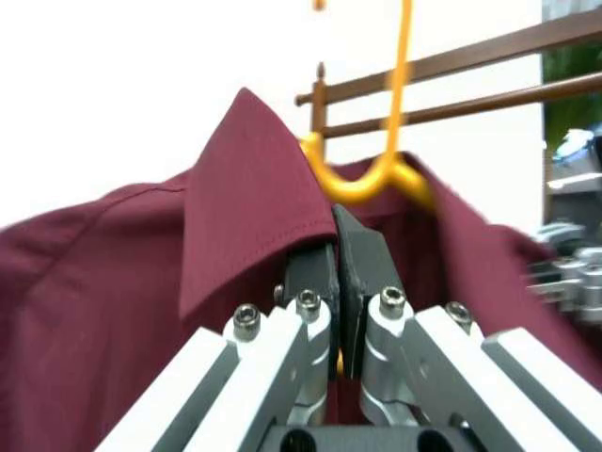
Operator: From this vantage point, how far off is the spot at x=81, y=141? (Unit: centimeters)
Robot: It's roughly 49.0 cm from the lens.
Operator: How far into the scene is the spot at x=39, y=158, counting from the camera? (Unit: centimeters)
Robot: The depth is 44.9 cm.
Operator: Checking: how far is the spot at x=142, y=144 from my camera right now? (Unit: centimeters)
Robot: About 56.4 cm from the camera.
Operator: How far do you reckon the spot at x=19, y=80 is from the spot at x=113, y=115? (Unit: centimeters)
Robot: It comes to 12.2 cm.
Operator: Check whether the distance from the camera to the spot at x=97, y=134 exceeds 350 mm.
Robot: yes
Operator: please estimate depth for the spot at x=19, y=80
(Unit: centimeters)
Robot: It's about 43.5 cm away.
